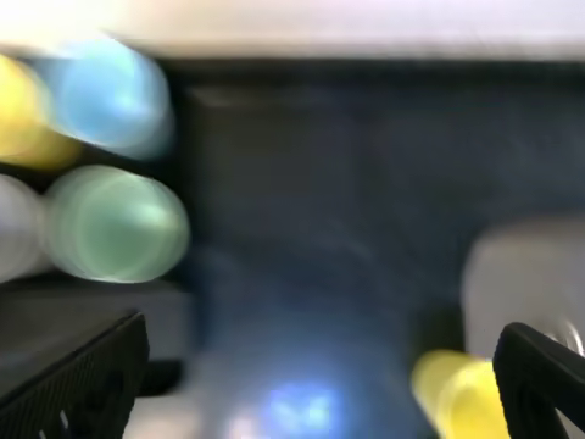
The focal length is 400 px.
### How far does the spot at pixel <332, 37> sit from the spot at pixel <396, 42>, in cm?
About 5.9 cm apart.

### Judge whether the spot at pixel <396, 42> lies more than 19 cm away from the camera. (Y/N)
Y

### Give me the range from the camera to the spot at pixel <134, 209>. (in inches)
Looks like 11.1 in.

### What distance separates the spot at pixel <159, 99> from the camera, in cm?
The depth is 32.5 cm.

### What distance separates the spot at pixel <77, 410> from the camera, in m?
Its depth is about 0.082 m.

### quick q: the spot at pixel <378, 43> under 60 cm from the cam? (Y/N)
Y

